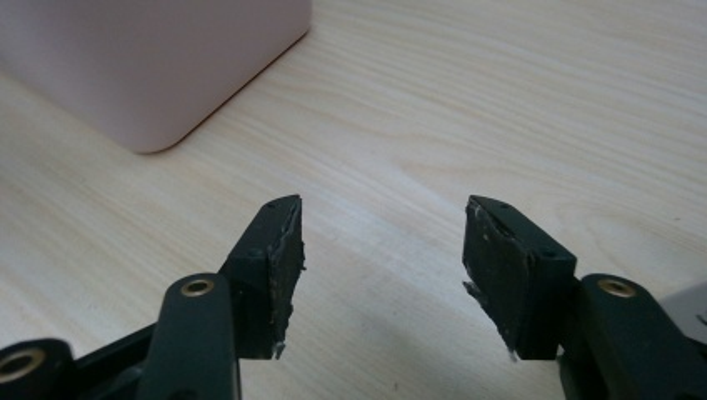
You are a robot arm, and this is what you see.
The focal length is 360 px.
For the spot at pixel (682, 75) versus the spot at pixel (79, 84), the deeper object is the spot at pixel (682, 75).
Between the pink box located at (152, 69) and the spot at pixel (517, 320), the lens is nearest to the spot at pixel (517, 320).
The depth of the spot at pixel (694, 150) is 18.6 centimeters.
Weighing the spot at pixel (192, 130) against the spot at pixel (359, 247) for camera distance, the nearer is the spot at pixel (359, 247).
In camera coordinates, the spot at pixel (117, 39) has a depth of 13.9 centimeters.
distance from the pink box located at (152, 69) to the spot at pixel (79, 84) is roughly 2.9 centimeters
A straight line from the spot at pixel (117, 39) to the spot at pixel (517, 320) would be 16.6 centimeters long.
